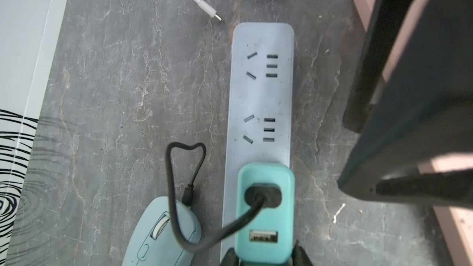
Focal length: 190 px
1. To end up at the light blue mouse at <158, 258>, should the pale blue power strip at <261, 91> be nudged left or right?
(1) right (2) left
2
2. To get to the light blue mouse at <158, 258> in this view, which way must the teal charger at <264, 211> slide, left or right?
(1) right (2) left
2
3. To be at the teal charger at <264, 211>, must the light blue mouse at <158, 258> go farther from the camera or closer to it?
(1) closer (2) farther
1
